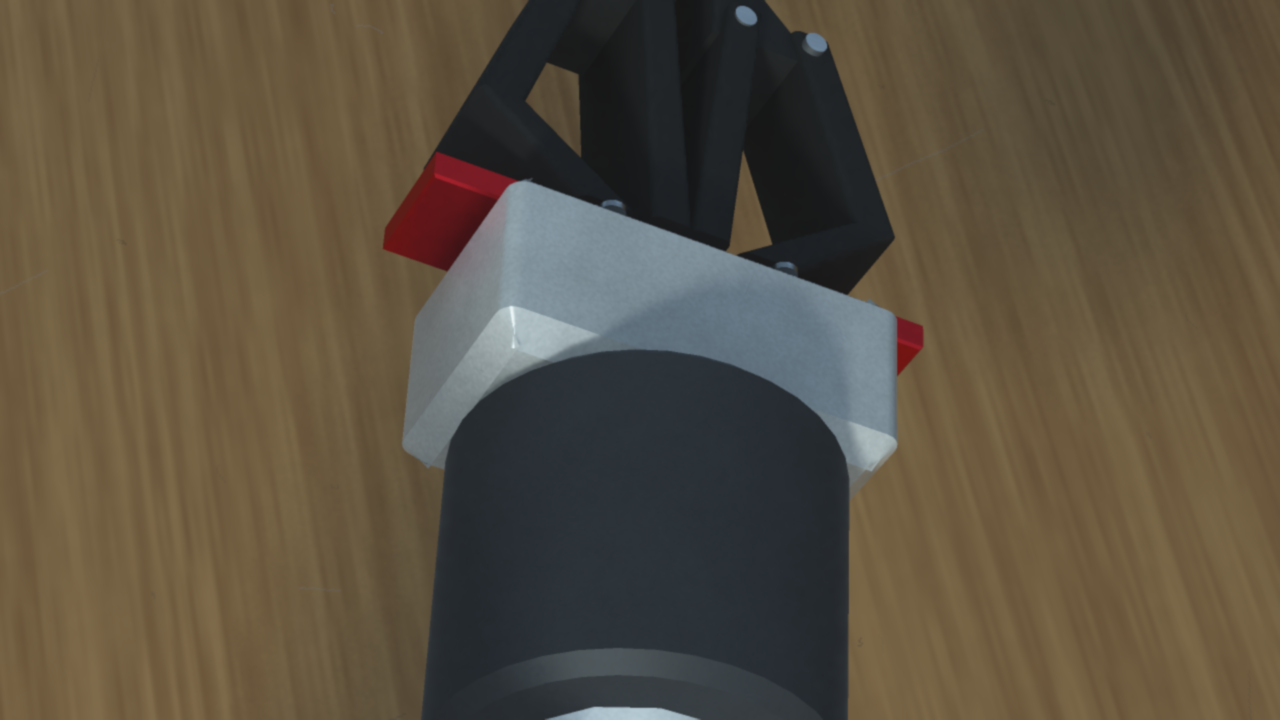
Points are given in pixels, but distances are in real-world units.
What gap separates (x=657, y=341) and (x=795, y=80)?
0.310ft

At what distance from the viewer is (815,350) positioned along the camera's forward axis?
2.117ft

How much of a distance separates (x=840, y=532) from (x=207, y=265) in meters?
0.466

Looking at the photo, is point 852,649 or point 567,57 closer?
point 567,57

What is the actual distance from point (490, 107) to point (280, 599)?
35.0cm

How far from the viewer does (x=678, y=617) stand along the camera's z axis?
58.1cm

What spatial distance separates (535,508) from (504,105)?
92mm

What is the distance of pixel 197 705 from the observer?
0.966 meters

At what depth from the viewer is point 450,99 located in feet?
3.590

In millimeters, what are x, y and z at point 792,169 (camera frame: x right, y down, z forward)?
(29, -36, 704)

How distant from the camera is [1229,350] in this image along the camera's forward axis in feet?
3.397

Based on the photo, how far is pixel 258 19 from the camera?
3.656ft

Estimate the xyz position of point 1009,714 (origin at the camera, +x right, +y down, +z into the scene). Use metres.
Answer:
(0.096, 0.092, 0.963)

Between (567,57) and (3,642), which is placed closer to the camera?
(567,57)

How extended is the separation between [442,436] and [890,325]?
3.25 inches

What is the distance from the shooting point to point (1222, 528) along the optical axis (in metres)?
0.998

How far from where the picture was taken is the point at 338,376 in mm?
1032

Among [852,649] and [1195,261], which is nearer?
[852,649]

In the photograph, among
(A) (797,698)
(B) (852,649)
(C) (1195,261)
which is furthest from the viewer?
(C) (1195,261)

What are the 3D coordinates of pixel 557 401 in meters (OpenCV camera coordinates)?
(-0.014, 0.007, 0.612)

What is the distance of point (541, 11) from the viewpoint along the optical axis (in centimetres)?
67.7

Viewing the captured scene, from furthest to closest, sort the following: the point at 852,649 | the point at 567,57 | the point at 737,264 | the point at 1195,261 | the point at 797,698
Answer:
the point at 1195,261 > the point at 852,649 > the point at 567,57 > the point at 737,264 > the point at 797,698

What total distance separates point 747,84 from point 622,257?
0.218 feet
